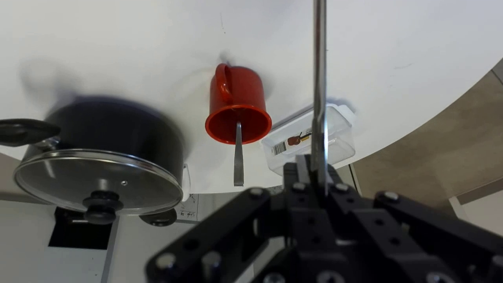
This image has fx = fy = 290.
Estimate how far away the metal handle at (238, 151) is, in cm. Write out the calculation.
Actual span ≈ 9.2 cm
Edge pixels: (238, 123), (238, 186)
Span in the image = 186 - 123 = 63 px
Depth = focal length · actual span / span in the image = 290 · 9.2 / 63 = 42.3 cm
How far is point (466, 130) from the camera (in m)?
1.998
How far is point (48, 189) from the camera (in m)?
0.442
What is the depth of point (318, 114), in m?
0.140
